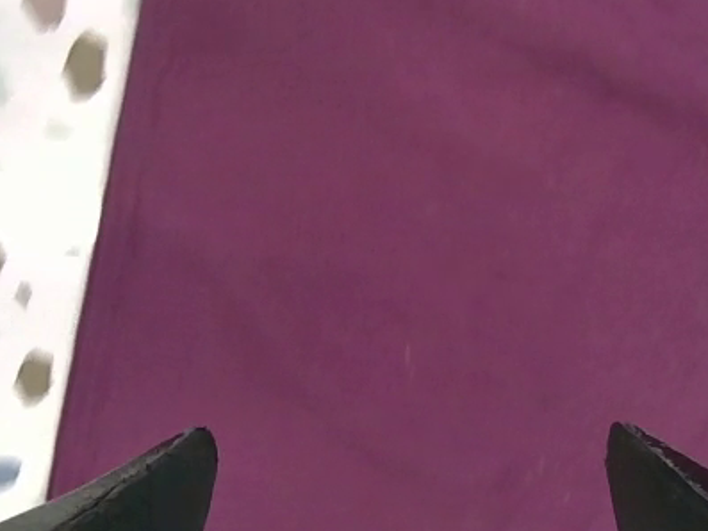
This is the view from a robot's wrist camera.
Query: what's the forward distance to the maroon cloth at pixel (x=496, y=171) from the fingertips along the tool axis
Use meters. Round it. Just the number.
Result: 0.16
Query: how much left or right till im lined up with the maroon cloth
Use meters. Round it. Just the number. Count right as positive.
Result: +0.03
